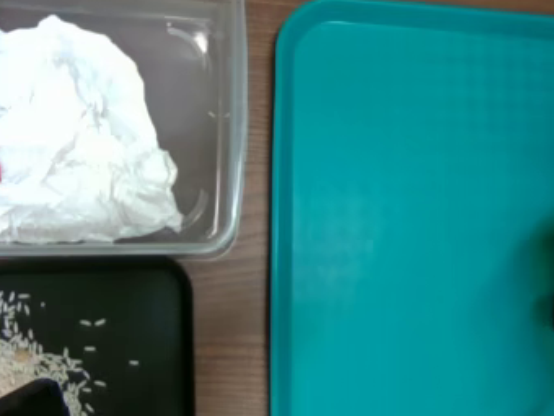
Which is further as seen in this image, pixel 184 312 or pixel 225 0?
pixel 184 312

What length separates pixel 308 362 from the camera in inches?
15.20

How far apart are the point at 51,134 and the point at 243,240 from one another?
14.6cm

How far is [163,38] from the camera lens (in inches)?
15.72

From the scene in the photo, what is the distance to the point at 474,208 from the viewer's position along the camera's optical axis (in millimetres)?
413

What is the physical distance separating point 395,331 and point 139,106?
24.6 centimetres

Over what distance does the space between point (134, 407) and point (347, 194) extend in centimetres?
21.4

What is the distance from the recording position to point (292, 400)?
0.381 m

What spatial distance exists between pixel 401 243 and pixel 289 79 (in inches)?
6.01

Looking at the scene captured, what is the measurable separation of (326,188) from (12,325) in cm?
23.7

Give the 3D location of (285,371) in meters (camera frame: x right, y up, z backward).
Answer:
(0.007, -0.118, -0.381)

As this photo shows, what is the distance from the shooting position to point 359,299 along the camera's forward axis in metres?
0.395

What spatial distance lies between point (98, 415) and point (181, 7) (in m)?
0.292

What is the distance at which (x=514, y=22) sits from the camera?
1.391 ft

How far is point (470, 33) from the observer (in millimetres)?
429

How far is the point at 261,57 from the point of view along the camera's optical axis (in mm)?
410

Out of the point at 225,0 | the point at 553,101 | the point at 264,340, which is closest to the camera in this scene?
the point at 225,0

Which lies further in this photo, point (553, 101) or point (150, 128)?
point (553, 101)

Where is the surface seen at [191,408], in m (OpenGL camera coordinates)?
(-0.059, -0.141, -0.373)

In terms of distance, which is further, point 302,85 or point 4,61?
point 302,85

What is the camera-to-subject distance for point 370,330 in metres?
0.394

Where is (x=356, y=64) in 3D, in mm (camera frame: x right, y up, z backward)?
(63, 113, -416)

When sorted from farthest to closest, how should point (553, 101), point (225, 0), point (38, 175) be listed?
point (553, 101) → point (38, 175) → point (225, 0)
